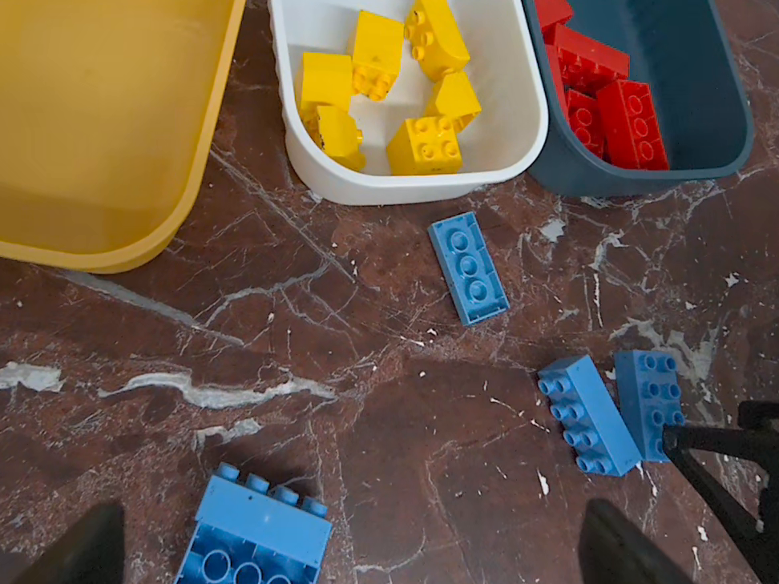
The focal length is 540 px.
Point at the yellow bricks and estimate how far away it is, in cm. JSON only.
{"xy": [385, 82], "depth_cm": 35.0}
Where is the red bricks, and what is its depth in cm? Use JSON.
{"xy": [601, 98], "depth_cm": 38.4}
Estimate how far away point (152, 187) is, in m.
0.315
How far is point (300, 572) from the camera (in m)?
0.267
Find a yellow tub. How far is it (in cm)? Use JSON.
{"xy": [34, 31], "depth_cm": 32.4}
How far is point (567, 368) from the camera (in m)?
0.324
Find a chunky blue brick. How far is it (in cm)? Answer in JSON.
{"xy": [251, 556], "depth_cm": 26.5}
